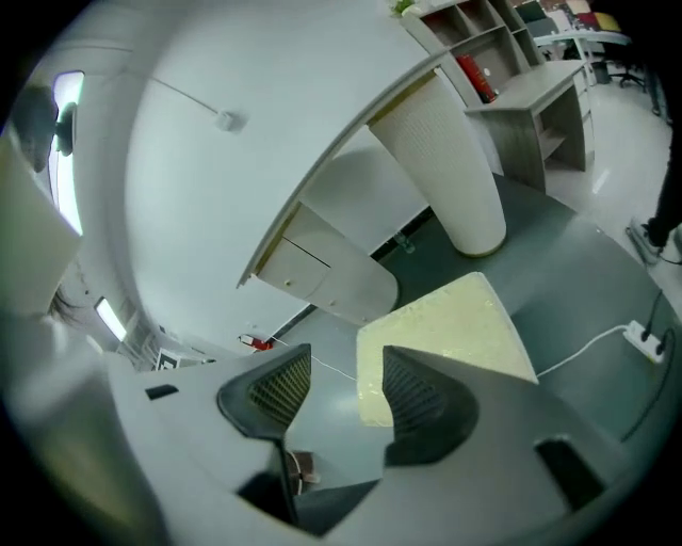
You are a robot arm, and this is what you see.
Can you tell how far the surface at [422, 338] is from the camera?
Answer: 290 mm
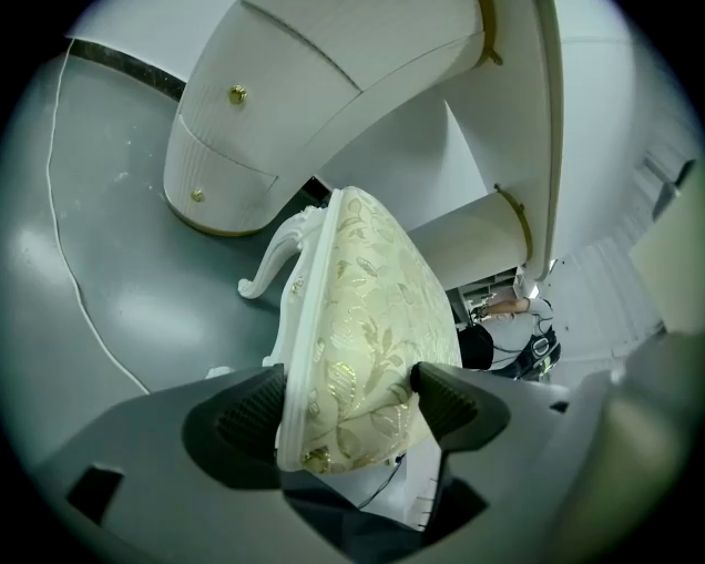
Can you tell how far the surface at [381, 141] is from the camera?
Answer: 647 mm
